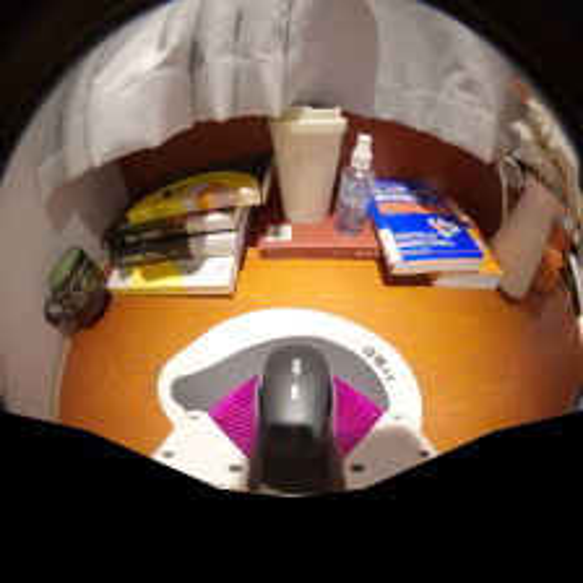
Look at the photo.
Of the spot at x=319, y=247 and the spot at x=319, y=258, the spot at x=319, y=258 is lower.
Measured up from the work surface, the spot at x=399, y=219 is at 50 mm.
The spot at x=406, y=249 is 48 mm above the work surface.
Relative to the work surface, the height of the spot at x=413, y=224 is 52 mm.
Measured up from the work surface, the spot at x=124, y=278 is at 21 mm.
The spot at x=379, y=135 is 137 mm above the work surface.
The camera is 217 mm above the work surface.
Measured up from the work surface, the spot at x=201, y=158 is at 99 mm.
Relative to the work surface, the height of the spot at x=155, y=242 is 54 mm.
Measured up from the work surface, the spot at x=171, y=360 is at 0 mm.
